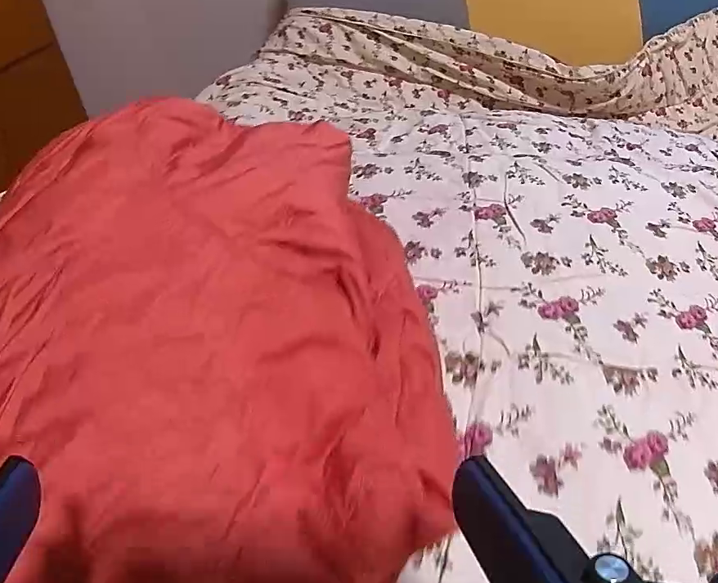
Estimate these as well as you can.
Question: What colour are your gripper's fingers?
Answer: Black with dark blue

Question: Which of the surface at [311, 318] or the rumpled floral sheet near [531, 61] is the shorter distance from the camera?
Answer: surface at [311, 318]

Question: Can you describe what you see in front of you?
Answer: A crumpled red cloth lies on a pale, flower-patterned sheet, with the dark tips of my gripper at the bottom of the view.

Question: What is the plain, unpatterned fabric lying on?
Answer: It is lying on the floral sheet.

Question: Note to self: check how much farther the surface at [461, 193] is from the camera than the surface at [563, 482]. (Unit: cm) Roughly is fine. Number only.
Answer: 20

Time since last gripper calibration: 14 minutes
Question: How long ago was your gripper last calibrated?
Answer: 14 minutes ago

